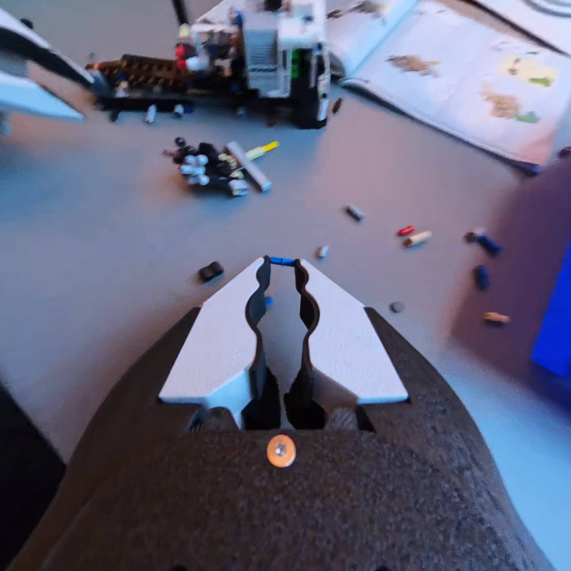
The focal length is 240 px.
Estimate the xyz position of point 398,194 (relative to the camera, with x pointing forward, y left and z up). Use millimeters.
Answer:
(198, -94, 75)

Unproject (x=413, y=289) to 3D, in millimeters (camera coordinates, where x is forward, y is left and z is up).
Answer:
(171, -91, -3)

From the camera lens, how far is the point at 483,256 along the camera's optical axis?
0.592 ft

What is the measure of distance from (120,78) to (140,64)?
0.102ft

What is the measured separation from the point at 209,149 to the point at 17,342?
0.588 feet

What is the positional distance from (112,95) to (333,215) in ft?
0.76

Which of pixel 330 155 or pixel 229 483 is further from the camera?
pixel 330 155

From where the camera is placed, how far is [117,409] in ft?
0.20

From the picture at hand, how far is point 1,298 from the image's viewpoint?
0.16m

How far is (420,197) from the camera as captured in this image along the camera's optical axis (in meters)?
0.20

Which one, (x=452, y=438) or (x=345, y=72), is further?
(x=345, y=72)

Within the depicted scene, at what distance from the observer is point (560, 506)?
13.1cm

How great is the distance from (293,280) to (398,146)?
16.1 centimetres

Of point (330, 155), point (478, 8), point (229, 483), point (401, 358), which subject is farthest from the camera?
point (478, 8)

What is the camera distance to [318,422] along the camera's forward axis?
5.60 inches

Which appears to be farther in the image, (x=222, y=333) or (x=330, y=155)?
(x=330, y=155)

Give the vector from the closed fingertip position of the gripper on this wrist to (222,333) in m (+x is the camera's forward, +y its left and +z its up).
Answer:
(-0.070, 0.021, -0.032)

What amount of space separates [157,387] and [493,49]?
42.8 centimetres

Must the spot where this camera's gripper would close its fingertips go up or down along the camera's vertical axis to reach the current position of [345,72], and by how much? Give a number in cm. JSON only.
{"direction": "up", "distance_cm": 18.7}

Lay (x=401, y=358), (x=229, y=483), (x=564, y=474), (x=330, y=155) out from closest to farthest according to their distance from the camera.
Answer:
(x=229, y=483), (x=401, y=358), (x=564, y=474), (x=330, y=155)

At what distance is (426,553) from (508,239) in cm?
22.5

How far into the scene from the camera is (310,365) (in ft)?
0.24

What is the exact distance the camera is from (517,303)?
169 millimetres

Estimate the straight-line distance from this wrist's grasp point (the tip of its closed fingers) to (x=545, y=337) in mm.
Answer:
174

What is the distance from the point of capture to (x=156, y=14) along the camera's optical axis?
272mm

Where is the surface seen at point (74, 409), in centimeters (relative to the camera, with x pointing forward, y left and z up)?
(14.2, 12.5, -7.3)

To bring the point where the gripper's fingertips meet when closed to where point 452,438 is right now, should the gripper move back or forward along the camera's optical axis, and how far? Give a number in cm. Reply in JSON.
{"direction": "back", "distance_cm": 9.7}
